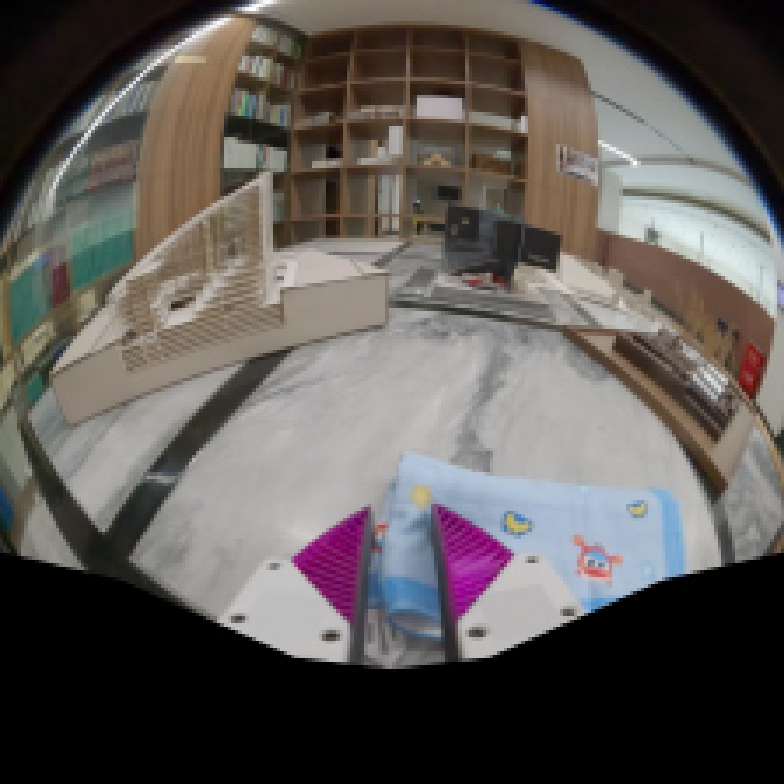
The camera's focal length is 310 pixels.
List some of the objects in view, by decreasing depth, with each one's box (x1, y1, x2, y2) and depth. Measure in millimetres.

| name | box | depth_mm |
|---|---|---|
| black monitor | [444, 203, 525, 284] | 726 |
| black monitor | [522, 224, 560, 273] | 574 |
| white architectural model | [49, 172, 388, 424] | 321 |

